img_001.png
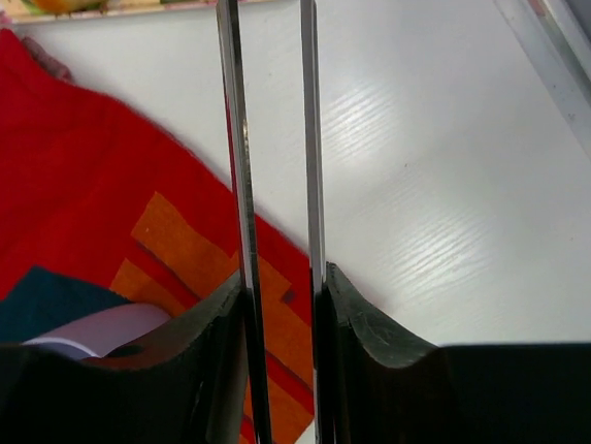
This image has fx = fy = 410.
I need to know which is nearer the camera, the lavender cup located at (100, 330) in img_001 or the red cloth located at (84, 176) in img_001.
The lavender cup.
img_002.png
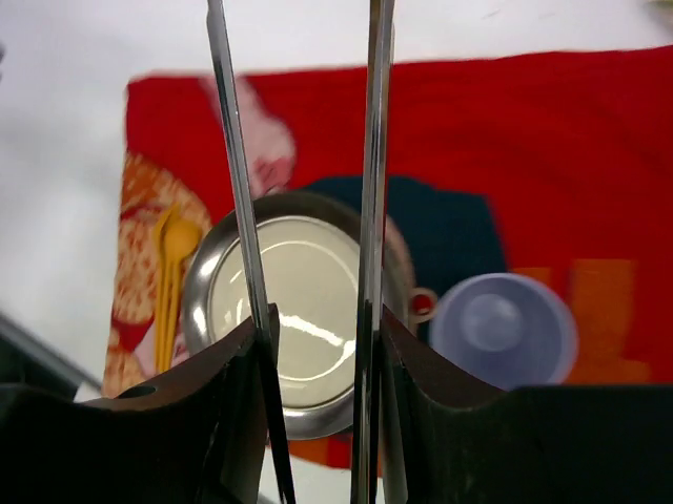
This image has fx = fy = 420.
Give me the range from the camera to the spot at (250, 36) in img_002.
About 42.7 cm.
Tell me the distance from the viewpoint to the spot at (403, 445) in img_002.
About 7.1 cm.
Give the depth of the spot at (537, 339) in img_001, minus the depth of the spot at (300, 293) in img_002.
-9.0 cm.
